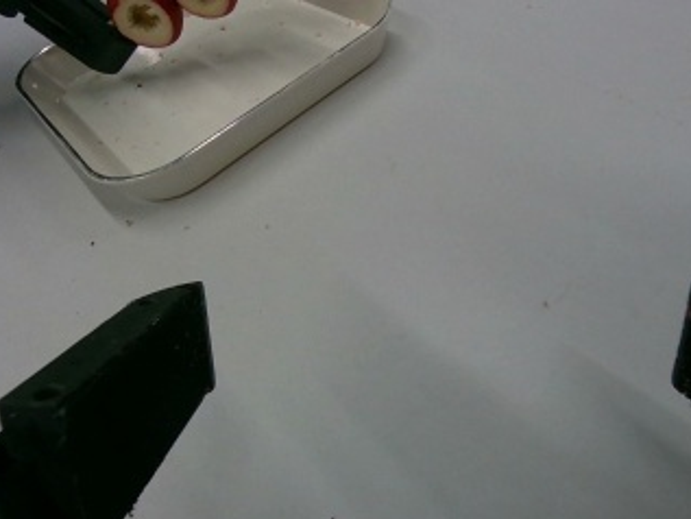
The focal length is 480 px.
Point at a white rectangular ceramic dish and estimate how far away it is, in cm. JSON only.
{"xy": [153, 125], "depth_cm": 21.5}
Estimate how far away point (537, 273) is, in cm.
14.0
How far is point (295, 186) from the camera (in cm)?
17.9
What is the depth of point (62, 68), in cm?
24.7
